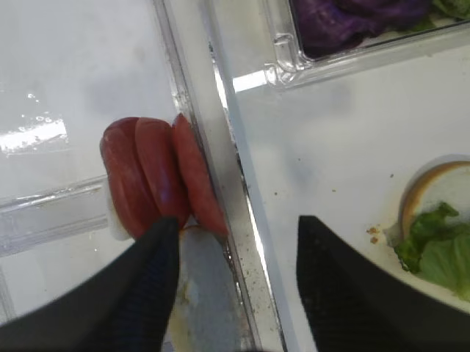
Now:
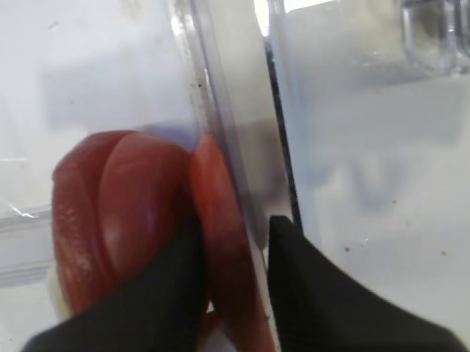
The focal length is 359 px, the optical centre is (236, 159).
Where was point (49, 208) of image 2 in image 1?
[82, 182]
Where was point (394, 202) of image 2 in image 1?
[300, 159]
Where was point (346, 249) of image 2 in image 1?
[275, 193]
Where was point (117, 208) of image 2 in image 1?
[140, 141]
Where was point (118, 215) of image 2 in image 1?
[141, 144]
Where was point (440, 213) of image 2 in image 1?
[328, 165]
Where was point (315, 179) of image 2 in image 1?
[252, 148]
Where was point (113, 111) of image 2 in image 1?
[127, 115]
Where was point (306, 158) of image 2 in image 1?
[245, 135]
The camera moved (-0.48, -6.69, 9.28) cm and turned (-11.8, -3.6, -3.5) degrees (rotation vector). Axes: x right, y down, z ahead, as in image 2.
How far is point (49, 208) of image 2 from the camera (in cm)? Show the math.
In image 1: (82, 182)
Lens distortion: small
Without the rotation = (82, 182) rotated by (11.8, 3.6, 3.5) degrees = (108, 99)
Shift in y = 99 - 208 = -109 px
Pixels from centre = 99 - 159 = -60 px
Depth = (focal length * move down - pixels from centre * move ahead) / shift = (359 * (-6.69) - (-60) * 9.28) / (-109) = (-2401.71 - (-556.8)) / (-109) = -1844.91 / (-109) = 16.9 cm
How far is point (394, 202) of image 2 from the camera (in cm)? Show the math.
In image 1: (300, 159)
Lens distortion: small
Without the rotation = (300, 159) rotated by (11.8, 3.6, 3.5) degrees = (327, 88)
Shift in y = 88 - 202 = -114 px
Pixels from centre = 88 - 159 = -71 px
Depth = (focal length * move down - pixels from centre * move ahead) / shift = (359 * (-6.69) - (-71) * 9.28) / (-114) = (-2401.71 - (-658.88)) / (-114) = -1742.83 / (-114) = 15.3 cm
